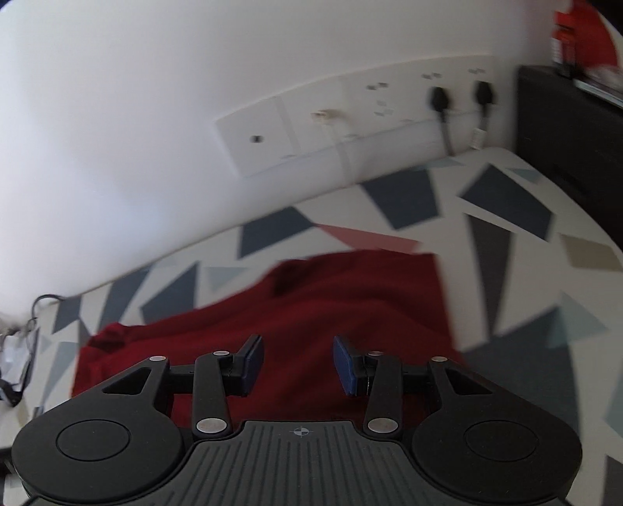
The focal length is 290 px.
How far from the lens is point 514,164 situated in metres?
0.32

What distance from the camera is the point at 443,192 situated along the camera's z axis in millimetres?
325

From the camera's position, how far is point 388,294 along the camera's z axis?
23.4 centimetres

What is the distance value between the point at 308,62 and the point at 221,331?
1.032 feet

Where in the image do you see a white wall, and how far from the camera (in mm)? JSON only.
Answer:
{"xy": [117, 117], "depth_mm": 292}

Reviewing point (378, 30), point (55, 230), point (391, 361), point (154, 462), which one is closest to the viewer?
point (154, 462)

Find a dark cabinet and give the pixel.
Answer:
(569,129)

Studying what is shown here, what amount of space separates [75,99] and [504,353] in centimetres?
55.1

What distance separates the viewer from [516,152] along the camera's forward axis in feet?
1.12

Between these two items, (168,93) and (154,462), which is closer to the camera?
(154,462)

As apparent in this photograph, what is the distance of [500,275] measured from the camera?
0.22 meters

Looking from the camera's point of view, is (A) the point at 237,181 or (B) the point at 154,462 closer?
(B) the point at 154,462

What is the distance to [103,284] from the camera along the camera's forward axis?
46.4 cm

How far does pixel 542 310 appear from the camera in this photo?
185mm

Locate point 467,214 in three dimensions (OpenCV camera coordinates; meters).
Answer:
(0.192, -0.063, 0.288)

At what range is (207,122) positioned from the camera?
0.32m

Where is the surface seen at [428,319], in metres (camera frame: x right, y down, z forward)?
(0.105, 0.040, 0.216)

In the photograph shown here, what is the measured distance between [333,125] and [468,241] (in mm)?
217

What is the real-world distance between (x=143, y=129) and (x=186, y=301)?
23.2 centimetres

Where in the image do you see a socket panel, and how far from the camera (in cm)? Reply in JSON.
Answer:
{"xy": [351, 117], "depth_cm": 33.6}
